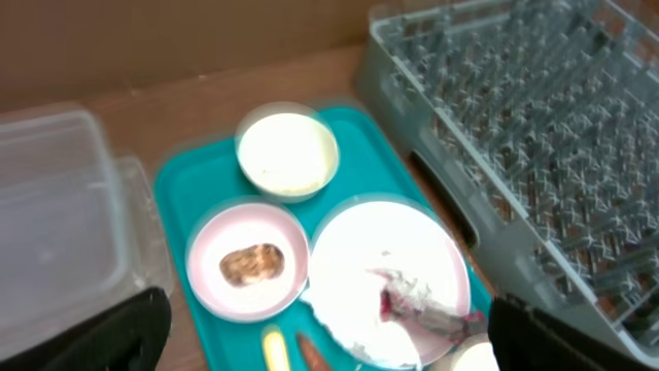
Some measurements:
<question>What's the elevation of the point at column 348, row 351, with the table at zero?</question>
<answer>Roughly 0.021 meters</answer>
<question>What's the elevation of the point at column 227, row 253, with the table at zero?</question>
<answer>Roughly 0.028 meters</answer>
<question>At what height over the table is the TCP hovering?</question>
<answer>Roughly 0.286 meters</answer>
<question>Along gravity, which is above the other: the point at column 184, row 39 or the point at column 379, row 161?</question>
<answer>The point at column 184, row 39</answer>
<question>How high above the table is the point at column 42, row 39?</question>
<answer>Roughly 0.084 meters</answer>
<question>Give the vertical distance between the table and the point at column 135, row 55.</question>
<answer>Roughly 0.045 meters</answer>
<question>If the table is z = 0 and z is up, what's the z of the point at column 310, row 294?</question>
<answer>Roughly 0.022 meters</answer>
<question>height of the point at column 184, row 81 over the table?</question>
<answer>Roughly 0.000 meters</answer>
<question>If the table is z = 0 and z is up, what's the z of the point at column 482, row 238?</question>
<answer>Roughly 0.027 meters</answer>
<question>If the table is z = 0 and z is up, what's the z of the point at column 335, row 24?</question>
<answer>Roughly 0.039 meters</answer>
